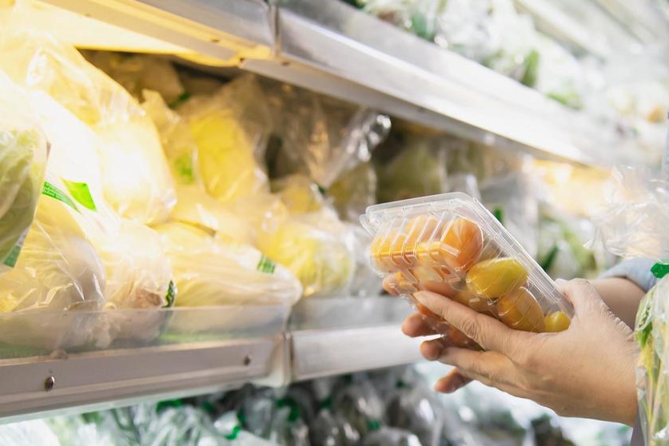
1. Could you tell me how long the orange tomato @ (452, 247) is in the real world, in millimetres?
48 mm
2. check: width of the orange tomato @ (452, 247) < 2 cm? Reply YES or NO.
NO
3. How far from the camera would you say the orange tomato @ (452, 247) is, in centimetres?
84.8 cm
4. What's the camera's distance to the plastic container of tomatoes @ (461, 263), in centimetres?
85.5 cm
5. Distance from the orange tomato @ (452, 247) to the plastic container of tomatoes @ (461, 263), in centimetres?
1.5 cm
